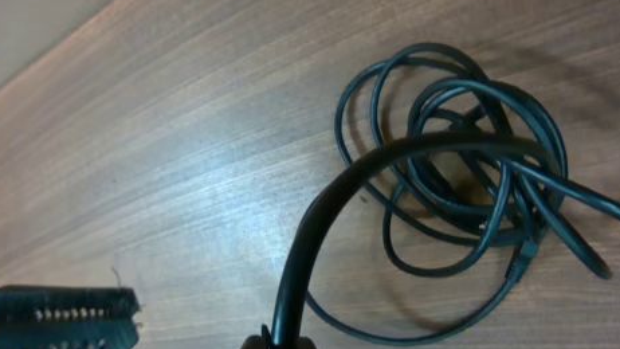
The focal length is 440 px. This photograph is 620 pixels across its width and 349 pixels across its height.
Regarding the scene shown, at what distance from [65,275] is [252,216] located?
30.6 cm

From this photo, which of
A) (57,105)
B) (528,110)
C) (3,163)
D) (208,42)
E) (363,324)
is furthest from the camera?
(3,163)

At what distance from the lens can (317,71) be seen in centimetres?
36.1

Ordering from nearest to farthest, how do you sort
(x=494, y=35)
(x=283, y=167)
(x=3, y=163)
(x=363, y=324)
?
1. (x=494, y=35)
2. (x=363, y=324)
3. (x=283, y=167)
4. (x=3, y=163)

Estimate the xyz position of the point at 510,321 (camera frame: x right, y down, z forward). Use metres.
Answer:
(0.130, 0.095, 0.285)

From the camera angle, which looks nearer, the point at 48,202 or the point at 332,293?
the point at 332,293

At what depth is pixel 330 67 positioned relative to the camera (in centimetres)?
35.5

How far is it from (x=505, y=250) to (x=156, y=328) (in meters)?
0.35

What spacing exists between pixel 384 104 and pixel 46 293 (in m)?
0.26

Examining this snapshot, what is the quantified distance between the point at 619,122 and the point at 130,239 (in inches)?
17.26

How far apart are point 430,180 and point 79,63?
17.68 inches

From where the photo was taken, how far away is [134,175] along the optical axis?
1.527 ft

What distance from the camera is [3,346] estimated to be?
0.553ft

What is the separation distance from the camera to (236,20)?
0.40 meters

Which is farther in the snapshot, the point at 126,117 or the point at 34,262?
the point at 34,262

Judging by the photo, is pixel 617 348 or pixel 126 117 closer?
pixel 617 348

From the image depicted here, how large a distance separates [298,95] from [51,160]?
1.228ft

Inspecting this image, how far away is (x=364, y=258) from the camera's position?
1.097ft

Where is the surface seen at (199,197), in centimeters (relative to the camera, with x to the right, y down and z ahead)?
(-10.8, 2.3, 41.8)

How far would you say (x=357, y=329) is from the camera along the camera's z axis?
33.4cm

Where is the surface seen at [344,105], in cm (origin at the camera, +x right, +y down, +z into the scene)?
(2.6, -5.3, 34.5)

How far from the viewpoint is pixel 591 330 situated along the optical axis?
26.4cm

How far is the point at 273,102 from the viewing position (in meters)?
0.38
